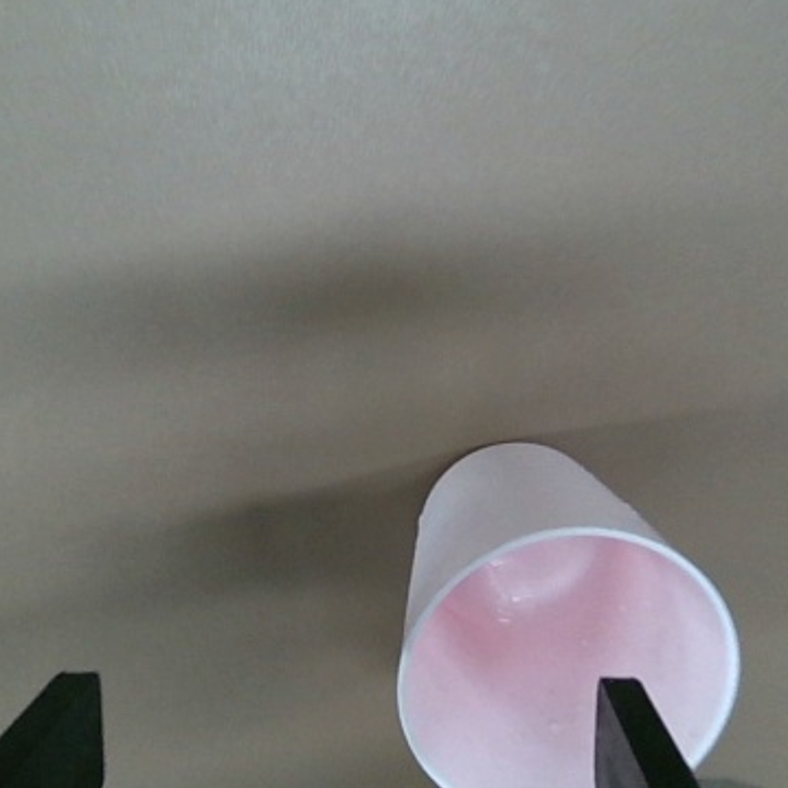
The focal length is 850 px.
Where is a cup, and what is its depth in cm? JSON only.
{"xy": [547, 591], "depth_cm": 26.4}
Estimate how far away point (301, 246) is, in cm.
23.9
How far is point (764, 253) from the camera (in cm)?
24.7
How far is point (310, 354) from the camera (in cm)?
24.8
